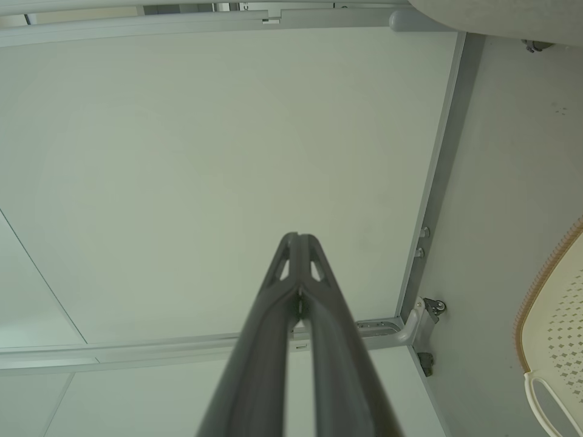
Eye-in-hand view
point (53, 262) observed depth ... 872 mm
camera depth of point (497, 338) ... 696 mm
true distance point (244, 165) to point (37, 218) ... 593 mm
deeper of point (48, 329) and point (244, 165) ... Point (48, 329)
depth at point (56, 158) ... 712 mm
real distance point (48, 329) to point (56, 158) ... 678 mm
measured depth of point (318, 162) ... 777 mm
